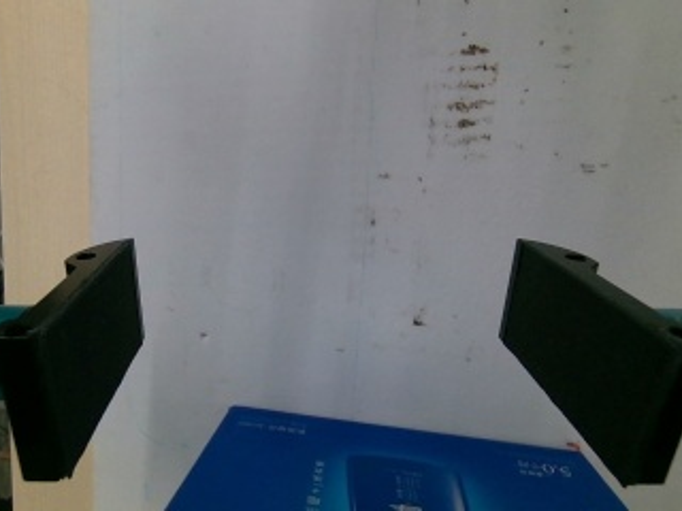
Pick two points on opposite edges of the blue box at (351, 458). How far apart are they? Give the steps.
Physical size ≈ 25.2 cm
Edges: (199, 458), (585, 458)
Size in pixels = 585 − 199 = 386 px
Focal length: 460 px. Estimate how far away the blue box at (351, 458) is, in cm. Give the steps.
Depth = focal length × physical size ÷ size in pixels = 460 × 25.2 ÷ 386 = 30.0 cm
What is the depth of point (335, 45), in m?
0.303
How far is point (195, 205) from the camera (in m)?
0.333
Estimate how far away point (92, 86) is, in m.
0.334
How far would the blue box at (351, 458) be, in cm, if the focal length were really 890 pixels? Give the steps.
Depth = focal length × physical size ÷ size in pixels = 890 × 25.2 ÷ 386 = 58.1 cm
